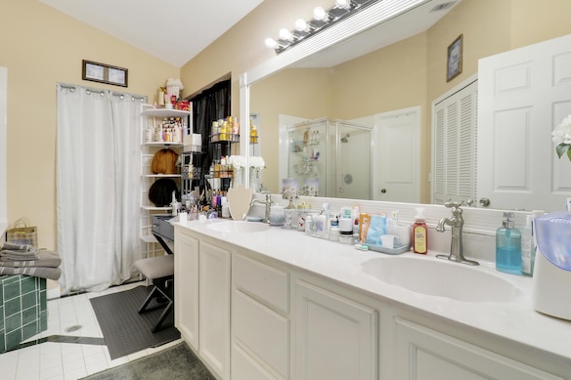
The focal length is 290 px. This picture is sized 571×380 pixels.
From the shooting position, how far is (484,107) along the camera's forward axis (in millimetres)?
1138

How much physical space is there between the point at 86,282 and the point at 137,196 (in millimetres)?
994

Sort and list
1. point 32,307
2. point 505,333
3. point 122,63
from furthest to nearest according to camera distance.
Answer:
point 122,63 → point 32,307 → point 505,333

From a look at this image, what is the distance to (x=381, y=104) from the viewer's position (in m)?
1.51

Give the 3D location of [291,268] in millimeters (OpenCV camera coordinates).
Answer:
(26, 299, 1126)

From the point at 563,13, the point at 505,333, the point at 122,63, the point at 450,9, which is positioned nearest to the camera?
the point at 505,333

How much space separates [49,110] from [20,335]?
1.98 metres

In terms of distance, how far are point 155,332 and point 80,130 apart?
2.14m

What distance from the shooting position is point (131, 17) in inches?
109

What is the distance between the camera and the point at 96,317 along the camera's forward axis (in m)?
2.57

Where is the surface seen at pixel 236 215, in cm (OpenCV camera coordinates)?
(-37, 19, 225)

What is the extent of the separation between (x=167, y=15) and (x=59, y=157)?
1723 millimetres

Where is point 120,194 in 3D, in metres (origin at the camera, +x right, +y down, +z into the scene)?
(-1.79, 0.05, 3.24)

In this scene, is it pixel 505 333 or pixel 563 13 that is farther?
pixel 563 13

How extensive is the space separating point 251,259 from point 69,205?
2.59m

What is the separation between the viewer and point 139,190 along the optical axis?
132 inches

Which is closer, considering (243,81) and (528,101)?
(528,101)

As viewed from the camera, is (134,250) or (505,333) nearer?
(505,333)

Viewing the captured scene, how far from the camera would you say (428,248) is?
1.27m

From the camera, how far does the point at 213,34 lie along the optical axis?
2.79 metres

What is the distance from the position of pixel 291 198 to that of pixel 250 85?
1078 millimetres

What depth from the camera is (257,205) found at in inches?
91.2

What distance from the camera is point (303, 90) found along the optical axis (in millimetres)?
1956
